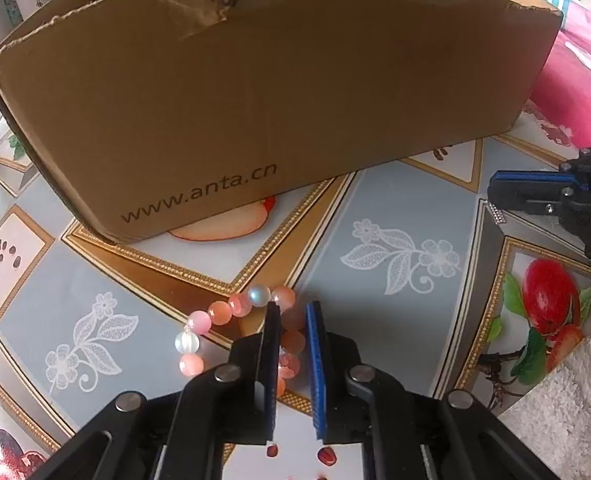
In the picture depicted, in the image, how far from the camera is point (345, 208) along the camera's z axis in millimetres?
165

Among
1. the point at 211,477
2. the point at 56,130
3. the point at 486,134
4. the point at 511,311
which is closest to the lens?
the point at 211,477

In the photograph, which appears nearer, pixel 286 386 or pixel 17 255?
pixel 286 386

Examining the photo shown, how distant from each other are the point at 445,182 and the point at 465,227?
33 millimetres

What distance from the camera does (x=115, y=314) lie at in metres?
0.131

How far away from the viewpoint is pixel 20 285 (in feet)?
0.442

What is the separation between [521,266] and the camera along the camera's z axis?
14.6 cm

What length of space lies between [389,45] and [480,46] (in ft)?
0.205

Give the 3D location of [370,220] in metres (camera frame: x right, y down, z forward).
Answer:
(0.039, -0.010, 0.161)

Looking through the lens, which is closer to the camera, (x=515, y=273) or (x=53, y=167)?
(x=53, y=167)

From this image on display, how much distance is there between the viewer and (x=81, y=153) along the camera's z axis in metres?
0.095

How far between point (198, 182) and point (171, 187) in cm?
1.3

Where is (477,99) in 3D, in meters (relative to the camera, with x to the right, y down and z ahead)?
(0.113, -0.086, 0.158)

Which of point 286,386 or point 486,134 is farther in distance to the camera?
point 486,134

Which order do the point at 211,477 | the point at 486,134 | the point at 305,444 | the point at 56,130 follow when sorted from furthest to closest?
the point at 486,134
the point at 305,444
the point at 56,130
the point at 211,477

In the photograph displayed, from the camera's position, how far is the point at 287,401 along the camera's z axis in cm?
11.5

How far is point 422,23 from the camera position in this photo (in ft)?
0.331

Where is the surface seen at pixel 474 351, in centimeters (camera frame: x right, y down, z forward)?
(8.3, 5.2, 12.4)

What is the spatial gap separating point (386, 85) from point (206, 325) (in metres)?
0.133

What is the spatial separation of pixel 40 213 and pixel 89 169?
0.360 ft

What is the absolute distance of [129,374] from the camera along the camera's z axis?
117mm

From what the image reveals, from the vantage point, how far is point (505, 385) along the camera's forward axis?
0.374 feet

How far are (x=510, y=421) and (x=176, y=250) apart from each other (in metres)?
0.184
